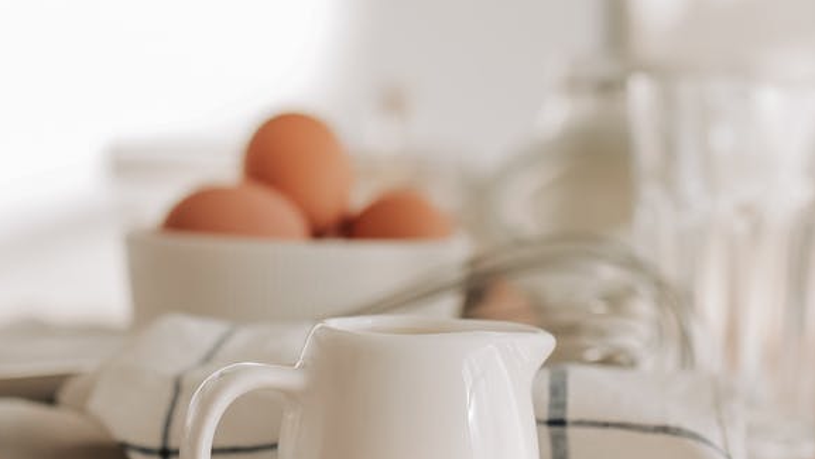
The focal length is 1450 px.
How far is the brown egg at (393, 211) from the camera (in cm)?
70.0
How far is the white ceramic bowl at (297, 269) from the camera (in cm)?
65.1
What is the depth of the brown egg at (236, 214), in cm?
65.8
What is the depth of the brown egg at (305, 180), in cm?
70.4
